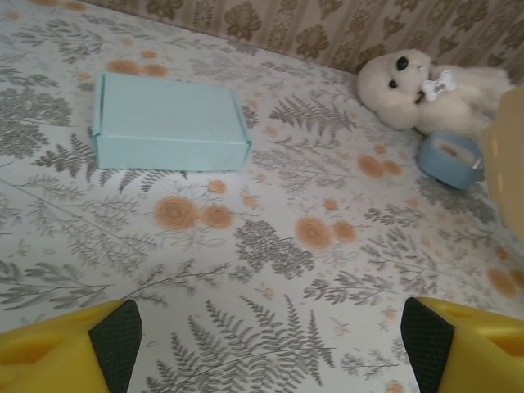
What's farther from the viewpoint: the small round blue container or the floral tablecloth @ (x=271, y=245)?
The small round blue container.
What's farther from the viewpoint: the pale teal box or the fluffy white teddy?
The fluffy white teddy.
What does the pale teal box measure lengthwise?
15.3 cm.
